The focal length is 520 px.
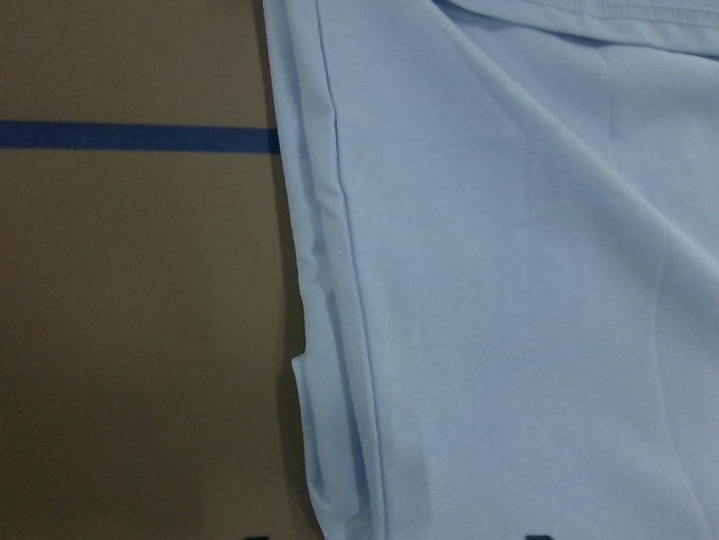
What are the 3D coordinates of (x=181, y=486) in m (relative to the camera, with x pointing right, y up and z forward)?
(-0.059, -0.071, 0.174)

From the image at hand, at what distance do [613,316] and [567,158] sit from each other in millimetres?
69

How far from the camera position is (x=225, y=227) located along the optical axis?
191 millimetres

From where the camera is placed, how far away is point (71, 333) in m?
0.173

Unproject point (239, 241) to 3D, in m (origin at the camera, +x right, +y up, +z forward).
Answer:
(-0.044, 0.012, 0.191)

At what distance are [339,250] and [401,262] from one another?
0.079 feet

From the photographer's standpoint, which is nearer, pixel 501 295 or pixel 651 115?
pixel 501 295

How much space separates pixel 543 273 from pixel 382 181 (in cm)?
7.7

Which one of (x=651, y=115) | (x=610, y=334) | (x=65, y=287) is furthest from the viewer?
(x=651, y=115)

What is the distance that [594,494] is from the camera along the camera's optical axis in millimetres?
204

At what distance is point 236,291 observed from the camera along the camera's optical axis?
0.188 metres

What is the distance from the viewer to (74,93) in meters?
0.185

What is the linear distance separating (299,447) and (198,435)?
0.035 meters

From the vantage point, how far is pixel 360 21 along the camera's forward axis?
0.206m

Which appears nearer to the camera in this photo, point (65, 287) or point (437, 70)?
point (65, 287)

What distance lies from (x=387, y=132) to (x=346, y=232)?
4.5 centimetres

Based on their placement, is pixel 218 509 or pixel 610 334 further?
pixel 610 334

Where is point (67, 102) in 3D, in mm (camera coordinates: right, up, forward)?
(-103, 60, 183)

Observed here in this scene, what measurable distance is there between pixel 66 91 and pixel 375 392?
0.152 metres

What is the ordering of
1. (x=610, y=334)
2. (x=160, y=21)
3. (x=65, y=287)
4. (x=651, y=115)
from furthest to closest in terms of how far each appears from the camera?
1. (x=651, y=115)
2. (x=610, y=334)
3. (x=160, y=21)
4. (x=65, y=287)

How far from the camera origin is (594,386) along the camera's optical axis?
0.213m

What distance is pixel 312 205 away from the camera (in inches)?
7.64

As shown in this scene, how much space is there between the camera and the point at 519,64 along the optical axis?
22.4 cm
